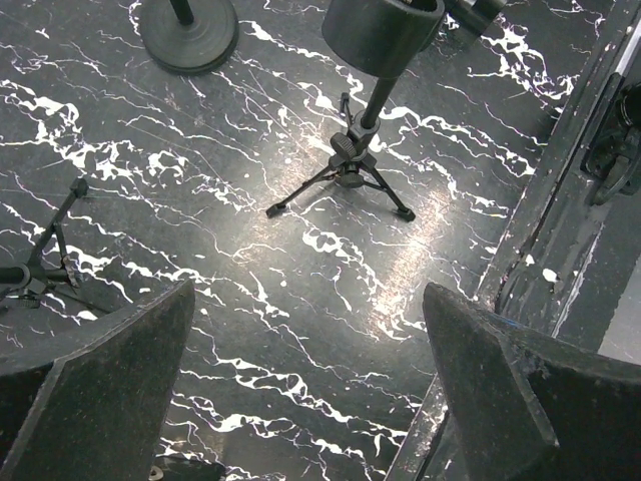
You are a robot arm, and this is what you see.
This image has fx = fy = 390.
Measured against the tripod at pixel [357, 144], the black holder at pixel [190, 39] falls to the left in the image.
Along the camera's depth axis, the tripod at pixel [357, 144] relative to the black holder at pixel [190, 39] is closer.
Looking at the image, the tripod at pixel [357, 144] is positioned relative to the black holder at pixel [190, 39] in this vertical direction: down.
